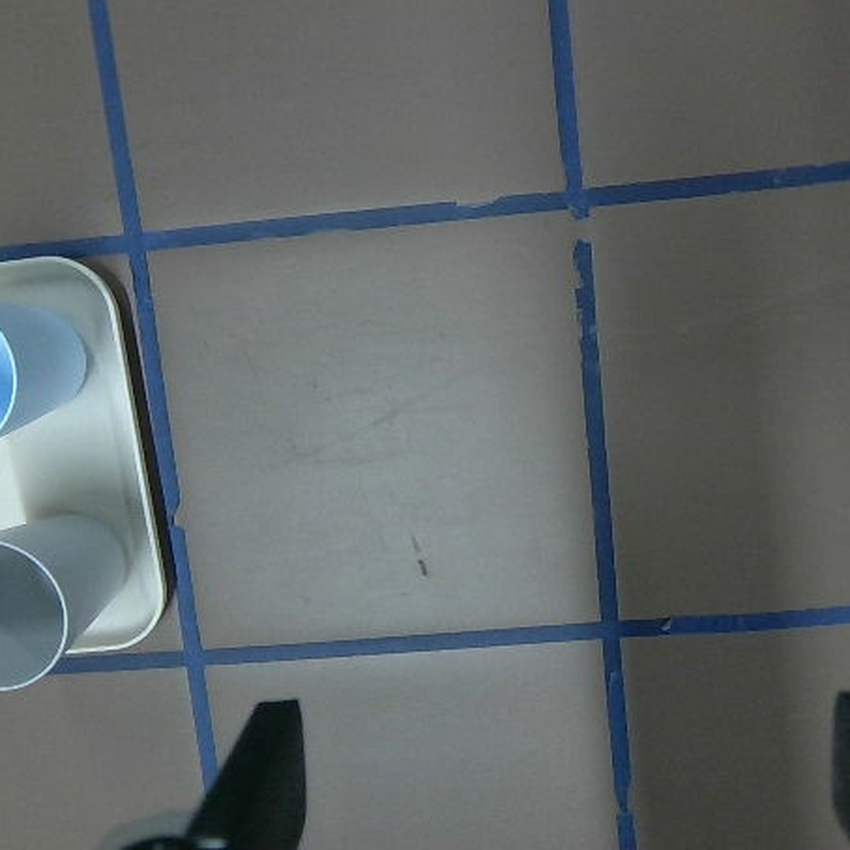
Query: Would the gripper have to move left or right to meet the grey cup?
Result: left
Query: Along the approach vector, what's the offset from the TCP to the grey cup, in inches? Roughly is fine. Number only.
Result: 12
